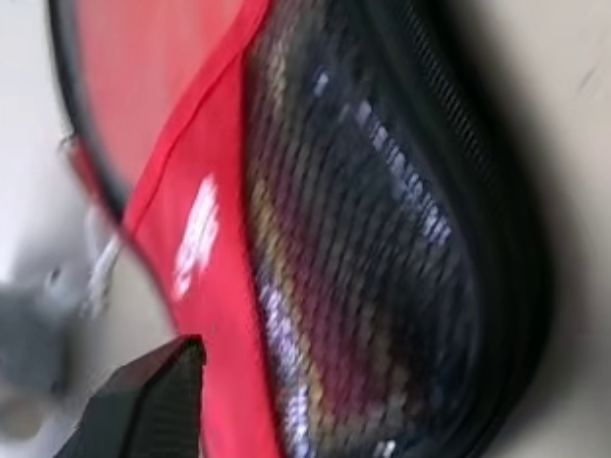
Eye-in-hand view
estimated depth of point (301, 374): 178 millimeters
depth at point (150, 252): 250 millimeters
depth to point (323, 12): 174 millimeters
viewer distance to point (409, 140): 152 millimeters
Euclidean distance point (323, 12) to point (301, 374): 80 millimeters
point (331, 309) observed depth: 170 millimeters
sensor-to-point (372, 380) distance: 159 millimeters
